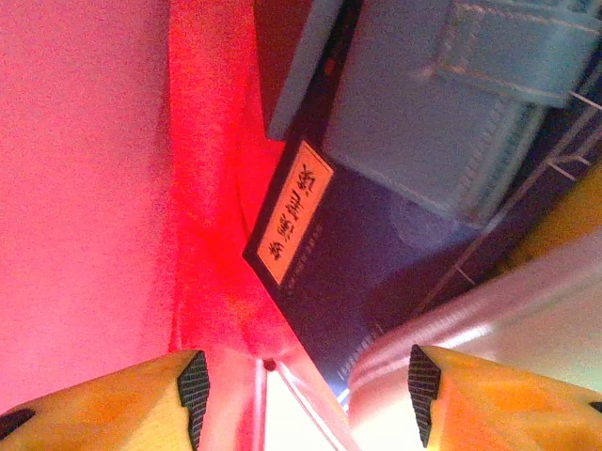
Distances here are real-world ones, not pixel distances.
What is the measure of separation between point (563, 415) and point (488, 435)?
14 mm

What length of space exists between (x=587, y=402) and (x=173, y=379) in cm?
7.6

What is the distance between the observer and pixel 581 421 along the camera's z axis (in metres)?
0.057

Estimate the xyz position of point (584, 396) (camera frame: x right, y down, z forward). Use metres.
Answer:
(0.049, 0.030, 0.063)

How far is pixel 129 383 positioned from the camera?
0.072 meters

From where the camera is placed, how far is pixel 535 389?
6.8 cm

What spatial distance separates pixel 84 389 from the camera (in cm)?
7.0

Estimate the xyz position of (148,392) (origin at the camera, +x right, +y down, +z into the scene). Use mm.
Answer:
(-29, 32, 69)

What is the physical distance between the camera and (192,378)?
82 mm

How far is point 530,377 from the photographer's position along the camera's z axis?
71 mm

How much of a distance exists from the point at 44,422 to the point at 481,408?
0.073 meters

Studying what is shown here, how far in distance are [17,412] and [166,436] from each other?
25 mm

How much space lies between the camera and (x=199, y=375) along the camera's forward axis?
0.088 m

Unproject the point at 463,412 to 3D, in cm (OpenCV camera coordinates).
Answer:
(2.8, 3.3, 6.4)

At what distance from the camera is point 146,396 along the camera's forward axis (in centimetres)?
6.7

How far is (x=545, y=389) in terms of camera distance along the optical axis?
6.7cm
